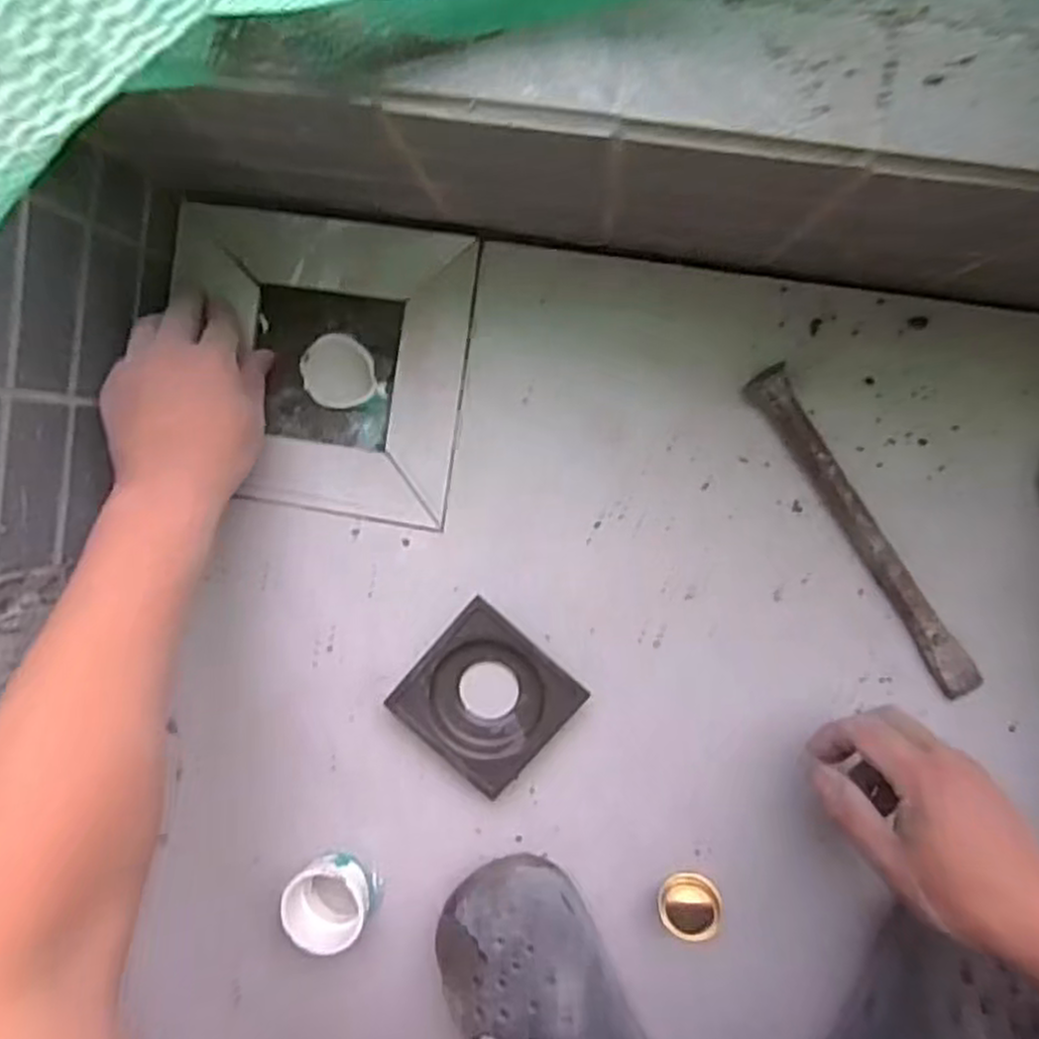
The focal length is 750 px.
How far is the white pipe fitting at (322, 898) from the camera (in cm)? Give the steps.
Edges: (328, 854), (327, 957)
Physical size ≈ 7.1 cm
Size in the image = sqrt((328 - 327)^2 + (957 - 854)^2) = 103 px
Distance from the camera = focal length * physical size / size in the image = 750 * 7.1 / 103 = 51.7 cm
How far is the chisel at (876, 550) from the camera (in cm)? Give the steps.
Edges: (760, 372), (965, 695)
Physical size ≈ 24.3 cm
Size in the image = sqrt((965 - 760)^2 + (695 - 372)^2) = 383 px
Distance from the camera = focal length * physical size / size in the image = 750 * 24.3 / 383 = 47.6 cm
